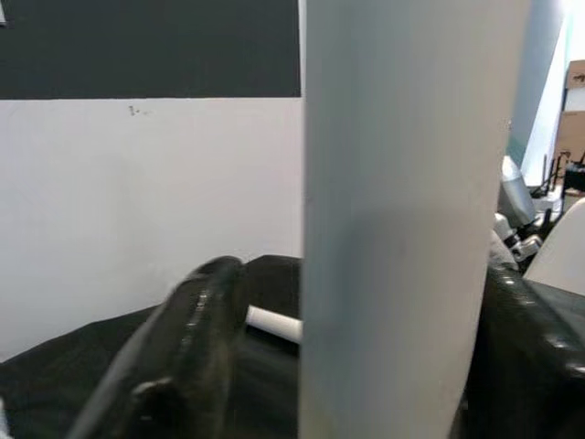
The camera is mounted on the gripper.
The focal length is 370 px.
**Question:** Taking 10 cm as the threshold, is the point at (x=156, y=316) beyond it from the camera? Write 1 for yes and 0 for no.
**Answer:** 0

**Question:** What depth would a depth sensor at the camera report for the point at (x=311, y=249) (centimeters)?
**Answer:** ~6.5 cm

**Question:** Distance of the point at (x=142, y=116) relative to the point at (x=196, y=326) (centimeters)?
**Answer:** ~53.9 cm

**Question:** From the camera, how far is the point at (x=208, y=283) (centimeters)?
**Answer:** ~7.7 cm

